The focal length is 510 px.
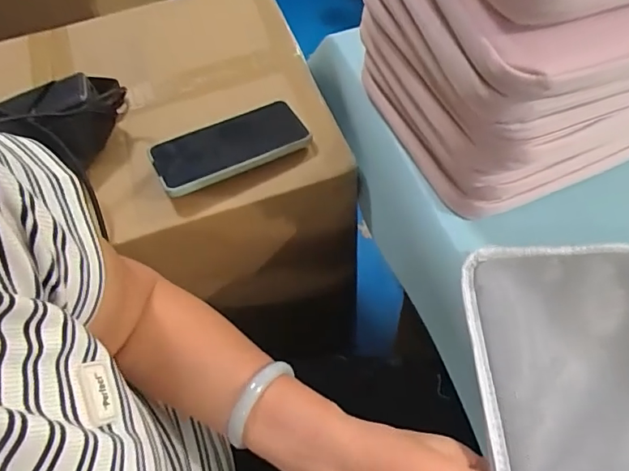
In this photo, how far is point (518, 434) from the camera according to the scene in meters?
0.331

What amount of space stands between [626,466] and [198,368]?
288mm

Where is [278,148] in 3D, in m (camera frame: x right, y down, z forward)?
(-0.036, -0.088, 0.509)

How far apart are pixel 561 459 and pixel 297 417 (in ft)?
0.561

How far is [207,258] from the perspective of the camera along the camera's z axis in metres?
0.535

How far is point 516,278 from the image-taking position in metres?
0.384

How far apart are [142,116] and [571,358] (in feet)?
1.636

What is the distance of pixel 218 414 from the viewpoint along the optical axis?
357 millimetres

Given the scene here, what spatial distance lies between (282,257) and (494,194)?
0.288 m

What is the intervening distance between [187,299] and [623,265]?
337 mm

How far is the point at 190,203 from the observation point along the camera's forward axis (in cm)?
49.2

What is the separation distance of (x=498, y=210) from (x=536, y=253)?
0.050 metres

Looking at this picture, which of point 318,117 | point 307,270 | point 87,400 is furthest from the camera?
point 307,270

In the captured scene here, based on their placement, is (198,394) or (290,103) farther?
(290,103)

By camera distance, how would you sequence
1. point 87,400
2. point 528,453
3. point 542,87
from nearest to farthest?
point 87,400, point 542,87, point 528,453

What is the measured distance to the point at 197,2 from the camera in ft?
2.268

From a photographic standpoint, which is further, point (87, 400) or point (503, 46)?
point (503, 46)

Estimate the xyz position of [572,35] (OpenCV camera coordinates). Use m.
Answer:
(0.146, -0.113, 0.286)

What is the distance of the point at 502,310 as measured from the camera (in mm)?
372

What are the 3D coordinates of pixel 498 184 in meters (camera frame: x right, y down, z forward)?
(0.146, -0.040, 0.399)

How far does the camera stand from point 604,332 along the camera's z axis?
14.25 inches

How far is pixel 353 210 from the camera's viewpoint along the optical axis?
0.581 meters
